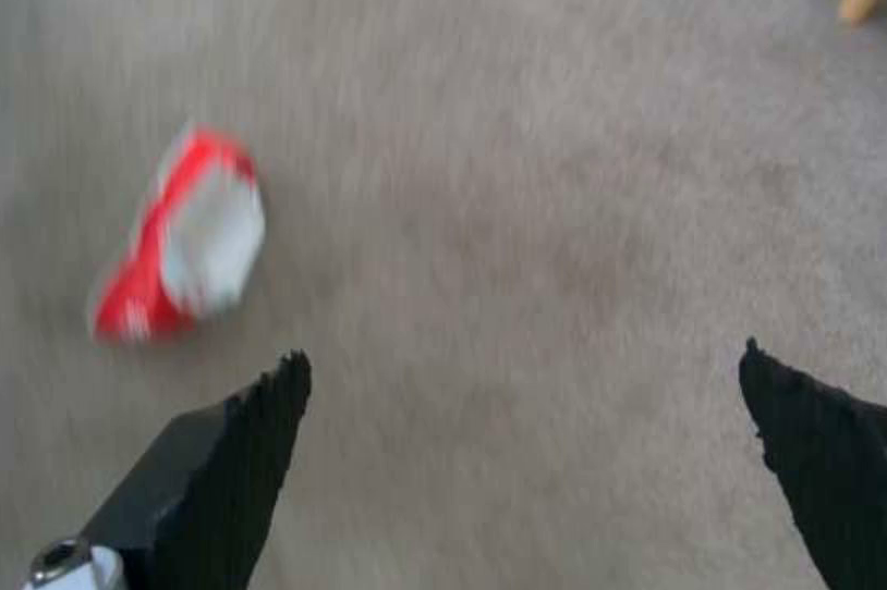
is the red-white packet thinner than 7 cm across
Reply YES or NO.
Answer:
NO.
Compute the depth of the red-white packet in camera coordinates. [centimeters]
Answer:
About 42.0 cm.
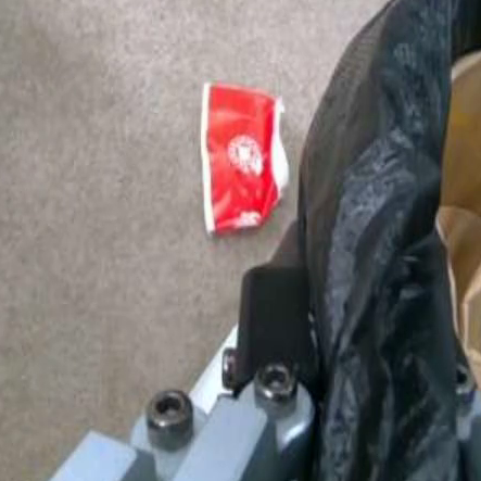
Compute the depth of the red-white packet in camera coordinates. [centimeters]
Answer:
About 61.0 cm.
